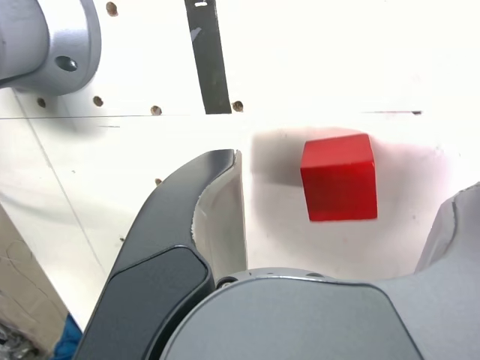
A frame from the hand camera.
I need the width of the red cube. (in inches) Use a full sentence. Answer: Width-wise, the red cube comes in at 1.6in.
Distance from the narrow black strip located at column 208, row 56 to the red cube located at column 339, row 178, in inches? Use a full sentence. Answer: The red cube and the narrow black strip are 4.5in apart.
